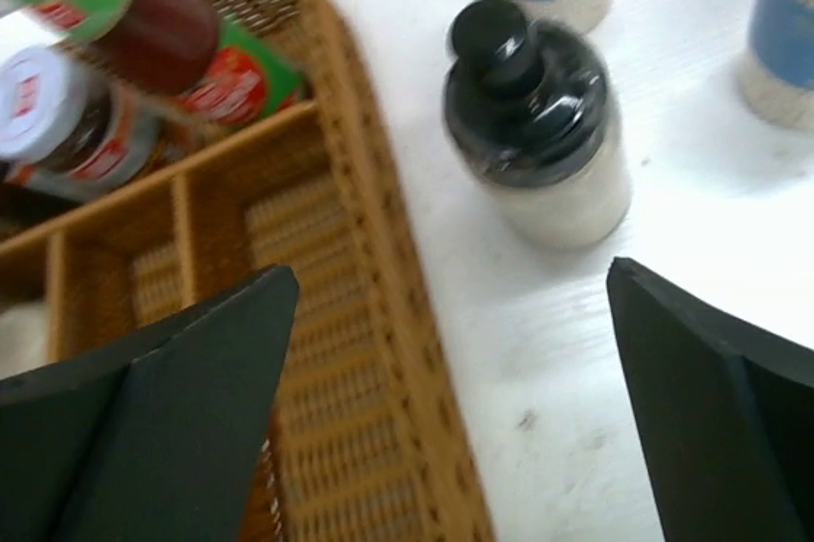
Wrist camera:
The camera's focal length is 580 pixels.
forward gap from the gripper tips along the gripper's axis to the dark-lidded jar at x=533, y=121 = 5.7 centimetres
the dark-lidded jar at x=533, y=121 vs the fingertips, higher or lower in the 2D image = higher
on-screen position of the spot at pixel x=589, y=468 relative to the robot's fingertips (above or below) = below
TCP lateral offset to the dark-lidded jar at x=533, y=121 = right 2.6 centimetres
